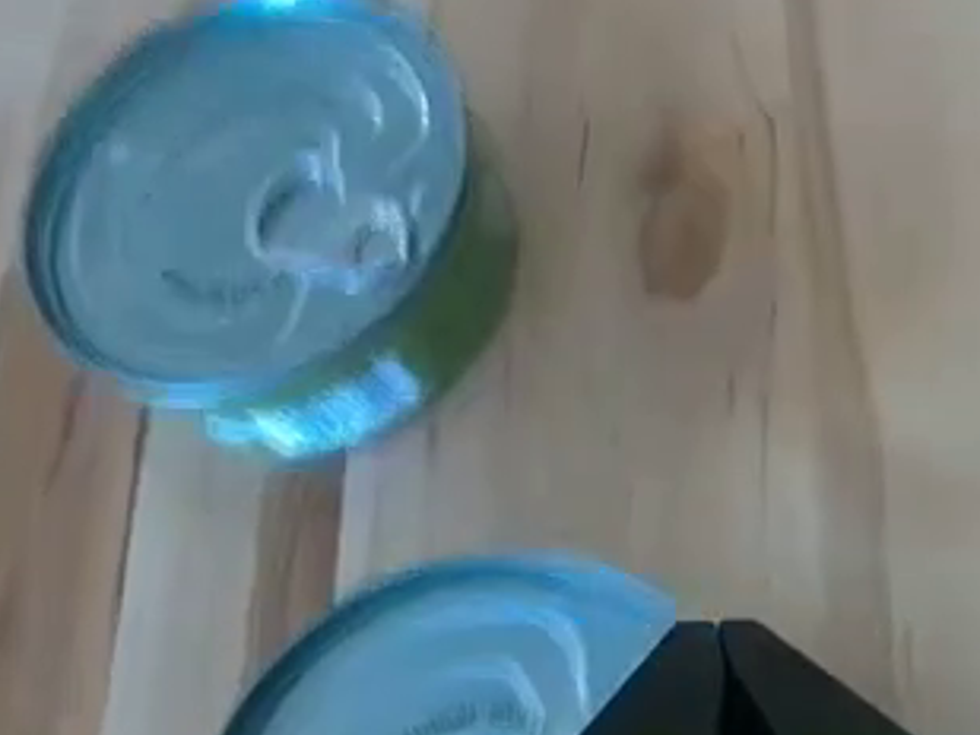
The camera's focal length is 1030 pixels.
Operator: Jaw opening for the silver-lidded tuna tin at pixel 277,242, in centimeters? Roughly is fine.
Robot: ~8 cm
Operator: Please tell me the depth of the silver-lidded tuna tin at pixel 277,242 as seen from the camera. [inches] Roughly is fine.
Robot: ~7 in
